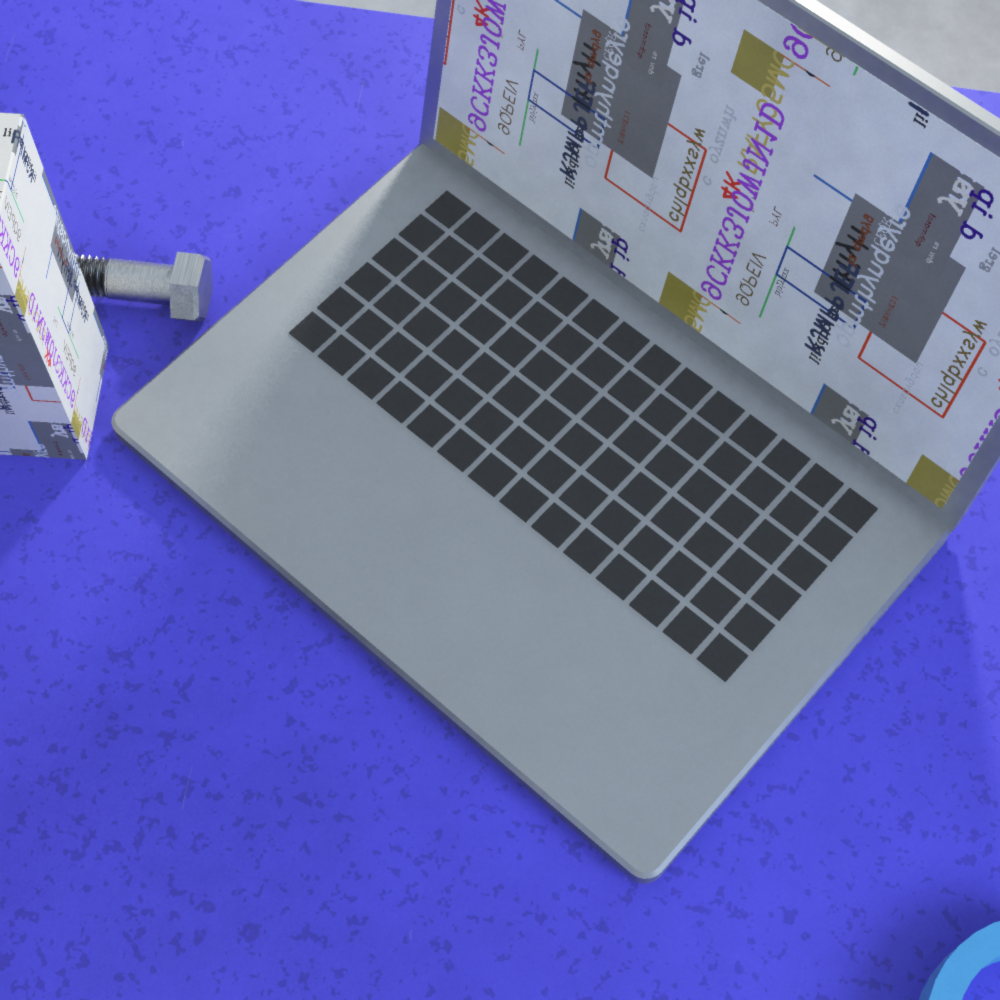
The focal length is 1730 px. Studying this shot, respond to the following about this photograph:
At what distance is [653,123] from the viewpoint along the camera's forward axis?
0.748 m

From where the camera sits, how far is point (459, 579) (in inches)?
30.02

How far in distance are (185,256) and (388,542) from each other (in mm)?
172

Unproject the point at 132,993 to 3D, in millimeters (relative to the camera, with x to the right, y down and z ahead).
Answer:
(-147, 198, 693)

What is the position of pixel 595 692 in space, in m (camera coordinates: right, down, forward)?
(0.041, 0.082, 0.739)

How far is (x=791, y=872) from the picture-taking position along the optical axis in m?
0.718

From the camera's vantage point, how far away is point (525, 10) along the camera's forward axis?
76.0 centimetres

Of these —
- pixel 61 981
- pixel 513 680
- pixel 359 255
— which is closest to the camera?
pixel 61 981

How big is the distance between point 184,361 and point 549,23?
0.751 feet

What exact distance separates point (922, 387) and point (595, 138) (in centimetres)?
18.4

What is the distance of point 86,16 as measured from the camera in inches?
36.18

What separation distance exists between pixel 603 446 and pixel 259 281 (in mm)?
192

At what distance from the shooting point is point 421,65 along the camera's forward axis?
906 millimetres

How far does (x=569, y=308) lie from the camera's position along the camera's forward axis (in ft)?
2.706

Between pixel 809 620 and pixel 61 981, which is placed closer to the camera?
pixel 61 981

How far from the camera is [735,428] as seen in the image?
79.8cm

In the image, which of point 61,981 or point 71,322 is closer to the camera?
point 61,981
